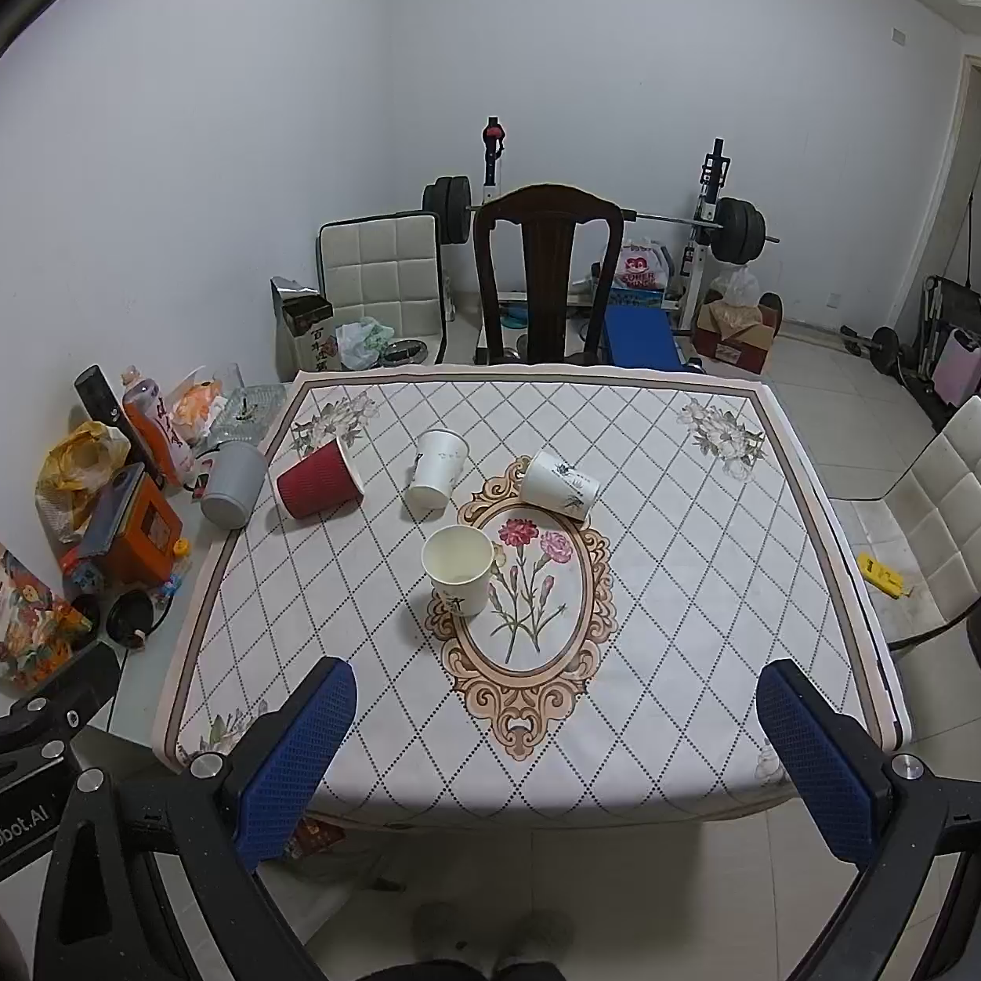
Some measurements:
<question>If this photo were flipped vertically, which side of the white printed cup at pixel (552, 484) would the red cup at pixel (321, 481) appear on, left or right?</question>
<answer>left</answer>
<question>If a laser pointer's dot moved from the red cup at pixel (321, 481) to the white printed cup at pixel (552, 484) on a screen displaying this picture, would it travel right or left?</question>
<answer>right</answer>
